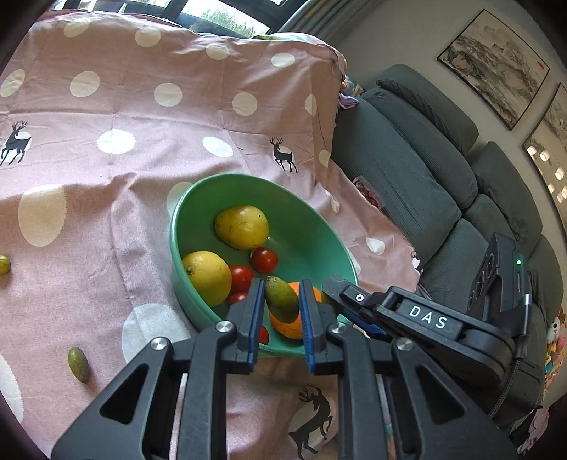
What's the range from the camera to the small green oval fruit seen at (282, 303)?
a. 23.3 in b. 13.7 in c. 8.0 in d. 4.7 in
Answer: d
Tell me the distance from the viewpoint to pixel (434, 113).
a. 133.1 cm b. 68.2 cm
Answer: b
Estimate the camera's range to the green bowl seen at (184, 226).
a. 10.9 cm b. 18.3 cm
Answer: b
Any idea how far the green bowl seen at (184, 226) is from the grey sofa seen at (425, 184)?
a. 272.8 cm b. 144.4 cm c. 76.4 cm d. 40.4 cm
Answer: c
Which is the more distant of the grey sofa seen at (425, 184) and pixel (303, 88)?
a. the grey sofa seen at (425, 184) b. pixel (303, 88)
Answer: a
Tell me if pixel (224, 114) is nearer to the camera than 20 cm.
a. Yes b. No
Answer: b
